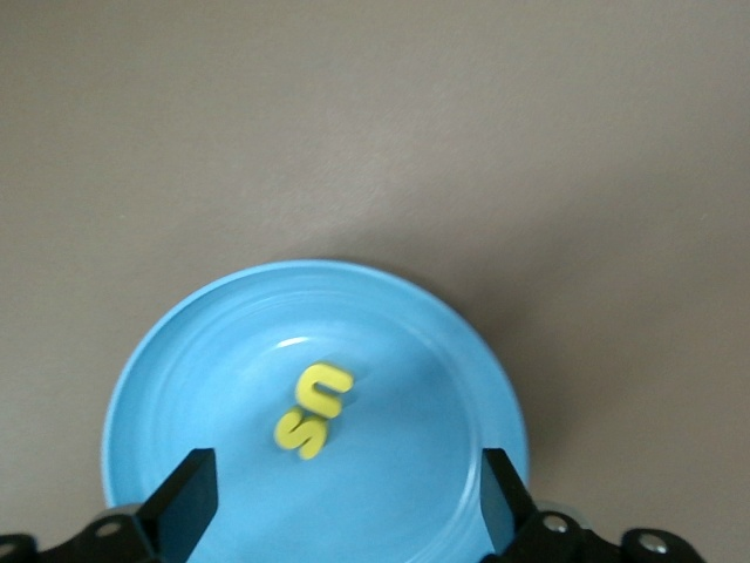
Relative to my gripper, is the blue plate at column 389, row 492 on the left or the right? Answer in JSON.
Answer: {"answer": "right"}
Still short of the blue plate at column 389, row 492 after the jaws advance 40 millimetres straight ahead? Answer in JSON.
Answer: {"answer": true}
